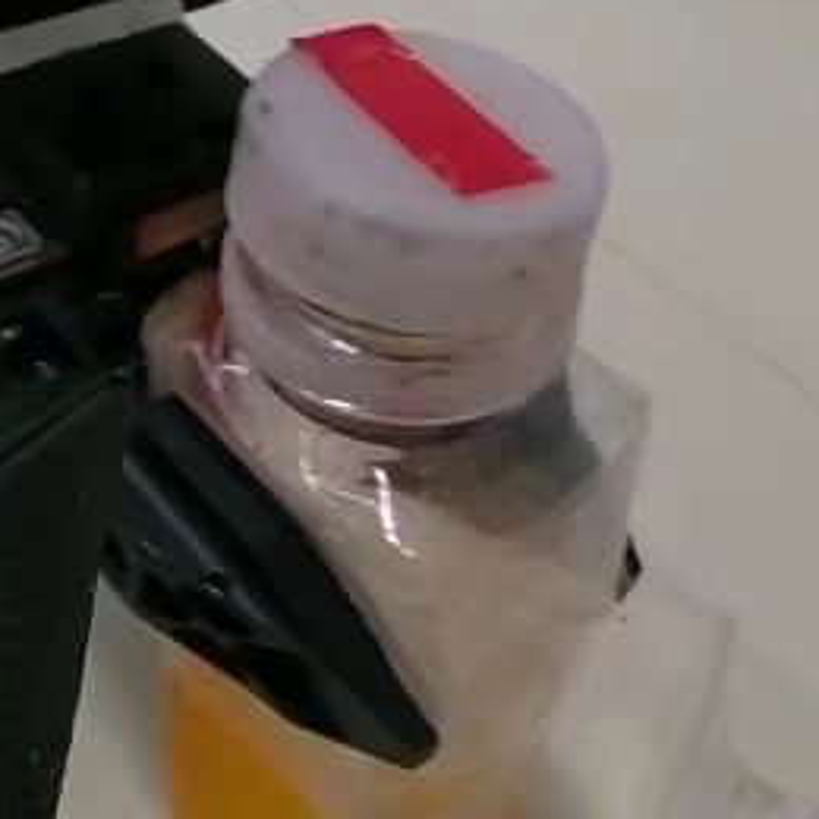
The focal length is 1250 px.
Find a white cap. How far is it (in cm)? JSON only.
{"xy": [411, 181], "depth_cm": 11.4}
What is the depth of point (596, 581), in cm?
13.9
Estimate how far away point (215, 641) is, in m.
0.140
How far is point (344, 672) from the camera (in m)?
0.129
